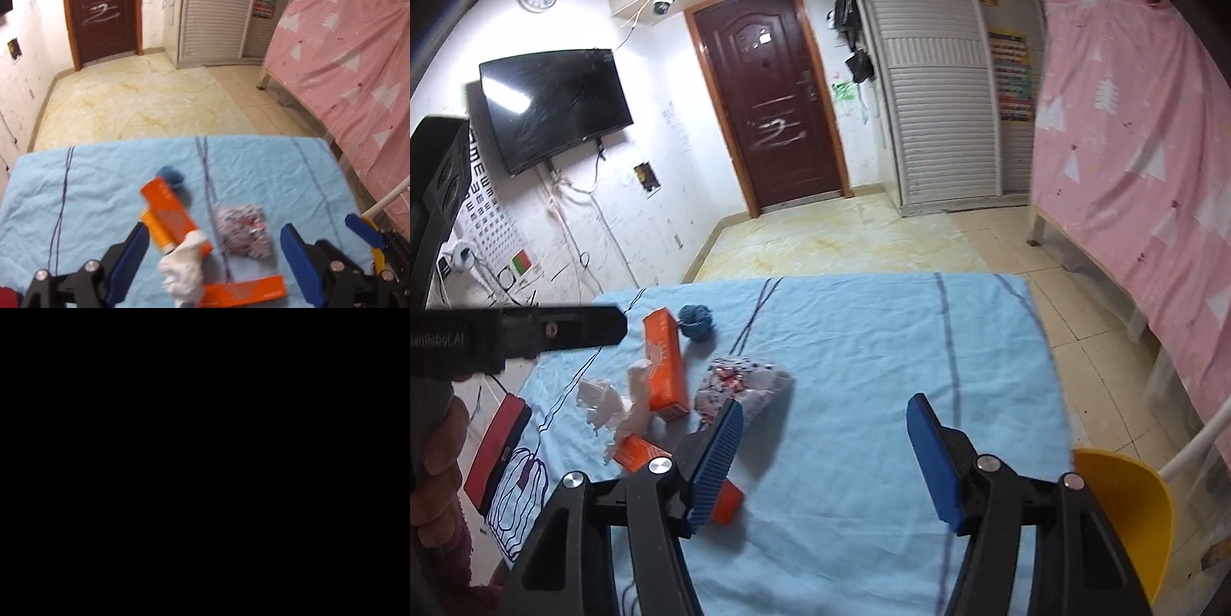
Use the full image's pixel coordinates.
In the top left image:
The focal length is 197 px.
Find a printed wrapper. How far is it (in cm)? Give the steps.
Location: (245, 231)
Edge pixels: (219, 235), (266, 226)
Size in the image = √((266 − 219)² + (235 − 226)²) = 48 px
Actual size ≈ 5.0 cm
Depth = focal length × actual size ÷ size in the image = 197 × 5.0 ÷ 48 = 20.5 cm
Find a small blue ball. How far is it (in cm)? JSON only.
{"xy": [171, 176], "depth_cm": 21.9}
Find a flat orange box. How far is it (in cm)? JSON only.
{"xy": [243, 291], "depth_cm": 16.3}
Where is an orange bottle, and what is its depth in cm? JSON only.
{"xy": [155, 231], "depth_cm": 19.5}
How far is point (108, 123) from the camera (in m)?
1.308
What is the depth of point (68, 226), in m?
0.187
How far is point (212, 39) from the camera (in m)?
1.712
